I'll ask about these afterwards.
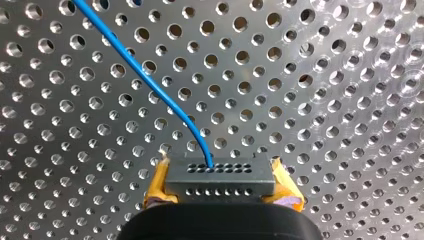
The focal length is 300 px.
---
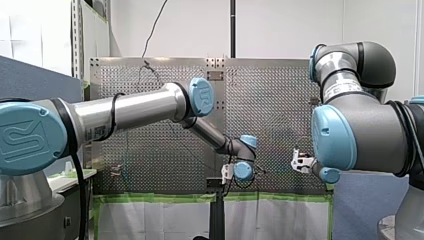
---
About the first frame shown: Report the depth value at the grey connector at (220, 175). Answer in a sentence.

In camera coordinates, the grey connector at (220, 175) has a depth of 11.5 cm.

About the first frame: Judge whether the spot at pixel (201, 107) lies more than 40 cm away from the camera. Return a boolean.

false

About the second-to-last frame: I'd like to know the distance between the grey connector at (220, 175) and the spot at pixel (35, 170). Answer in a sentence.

The straight-line distance between the grey connector at (220, 175) and the spot at pixel (35, 170) is 17.7 cm.

